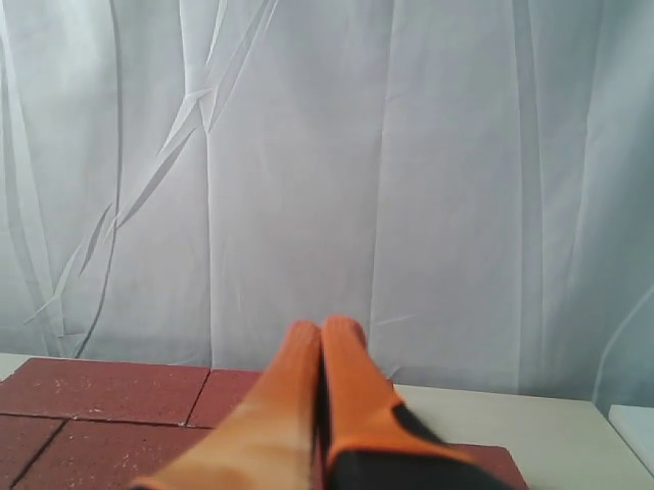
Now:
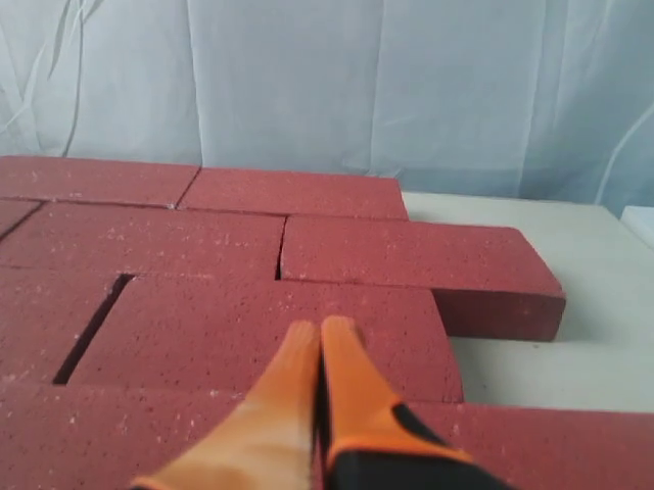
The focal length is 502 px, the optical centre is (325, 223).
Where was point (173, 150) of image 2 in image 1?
[186, 339]
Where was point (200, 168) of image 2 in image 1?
[210, 371]
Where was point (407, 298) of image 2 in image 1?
out of view
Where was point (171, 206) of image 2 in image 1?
[181, 424]
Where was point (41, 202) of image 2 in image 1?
[63, 421]
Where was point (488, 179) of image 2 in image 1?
[484, 375]
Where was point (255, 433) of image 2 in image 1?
on the gripper
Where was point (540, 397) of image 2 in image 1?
out of view
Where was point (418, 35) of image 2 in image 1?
[412, 247]
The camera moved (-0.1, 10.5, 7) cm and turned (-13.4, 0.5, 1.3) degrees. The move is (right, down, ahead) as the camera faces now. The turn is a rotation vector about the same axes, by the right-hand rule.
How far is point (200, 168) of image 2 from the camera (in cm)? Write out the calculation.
Same point in image 1: (210, 371)
Lens distortion: small
Without the rotation = (210, 371) rotated by (13.4, -0.5, -1.3) degrees = (212, 252)
Disparity in y = 252 − 168 = 84 px
Pixels from centre = 252 − 223 = 29 px
Depth = (focal length × move down − pixels from centre × move ahead) ÷ disparity = (502 × 10.5 − 29 × 7) ÷ 84 = (5271 − 203) ÷ 84 = 5068 ÷ 84 = 60.3 cm
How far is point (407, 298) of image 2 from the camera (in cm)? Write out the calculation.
Same point in image 1: out of view, so can't triangulate
Estimated depth ≈ 39.3 cm
